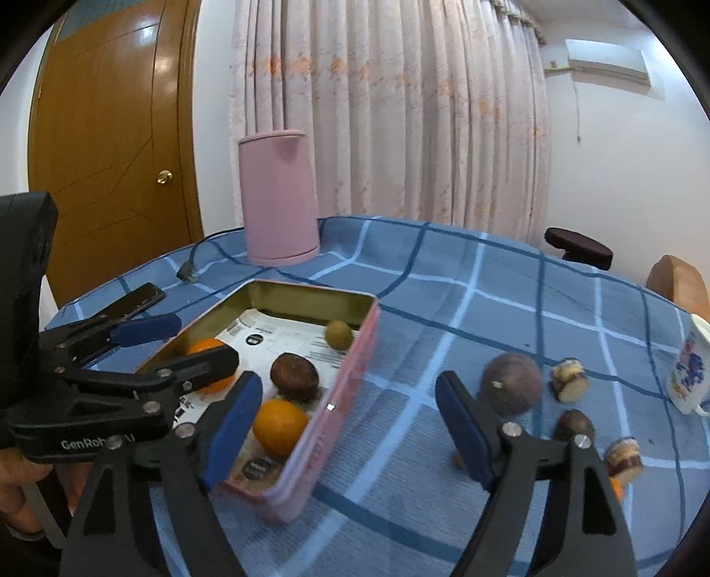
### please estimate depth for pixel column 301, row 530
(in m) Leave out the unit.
0.111

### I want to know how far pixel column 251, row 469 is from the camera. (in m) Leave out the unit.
0.145

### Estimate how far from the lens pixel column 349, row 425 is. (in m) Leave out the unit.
0.180

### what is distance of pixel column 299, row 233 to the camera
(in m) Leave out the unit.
0.440

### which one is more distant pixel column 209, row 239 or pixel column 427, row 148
pixel column 427, row 148

